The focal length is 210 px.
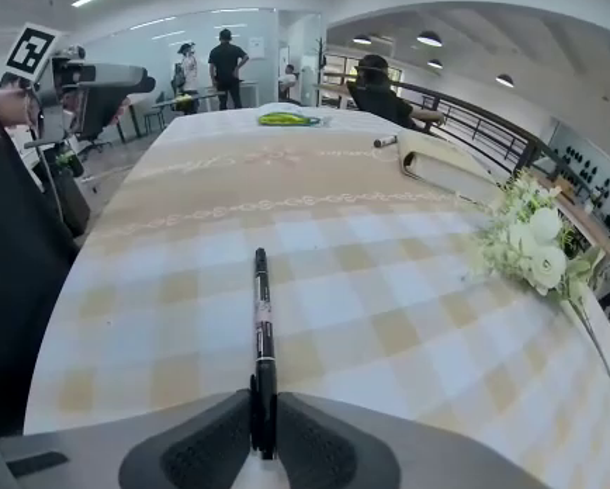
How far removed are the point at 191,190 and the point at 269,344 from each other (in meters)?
0.23

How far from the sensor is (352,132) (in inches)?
22.32

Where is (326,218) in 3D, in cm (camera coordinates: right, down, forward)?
(2.4, -2.8, 23.5)

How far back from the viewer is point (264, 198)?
0.25 metres

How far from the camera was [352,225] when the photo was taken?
0.761 ft

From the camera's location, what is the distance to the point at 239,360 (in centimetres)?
11.2

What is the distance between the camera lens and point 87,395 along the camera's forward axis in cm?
6.9

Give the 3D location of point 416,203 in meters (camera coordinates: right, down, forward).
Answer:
(0.158, -0.062, 0.300)

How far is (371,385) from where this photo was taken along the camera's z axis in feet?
0.37

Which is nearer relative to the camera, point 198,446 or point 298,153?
point 198,446

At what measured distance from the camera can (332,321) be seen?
0.14 m

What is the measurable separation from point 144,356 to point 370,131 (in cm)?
71.6

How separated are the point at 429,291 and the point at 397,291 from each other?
0.03 meters

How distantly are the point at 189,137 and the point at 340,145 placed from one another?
13.88 inches

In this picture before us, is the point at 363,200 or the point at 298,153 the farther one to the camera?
the point at 298,153

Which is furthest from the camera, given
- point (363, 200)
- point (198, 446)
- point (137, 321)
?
point (363, 200)

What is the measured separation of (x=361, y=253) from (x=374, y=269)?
0.065 ft

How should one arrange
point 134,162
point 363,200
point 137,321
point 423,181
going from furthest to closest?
point 134,162
point 423,181
point 363,200
point 137,321

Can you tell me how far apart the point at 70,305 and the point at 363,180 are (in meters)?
0.39

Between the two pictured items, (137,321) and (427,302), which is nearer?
(137,321)

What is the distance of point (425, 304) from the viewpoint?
0.548 ft

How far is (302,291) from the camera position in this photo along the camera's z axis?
0.16m

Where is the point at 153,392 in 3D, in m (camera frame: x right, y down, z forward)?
(-0.086, 0.085, 0.085)
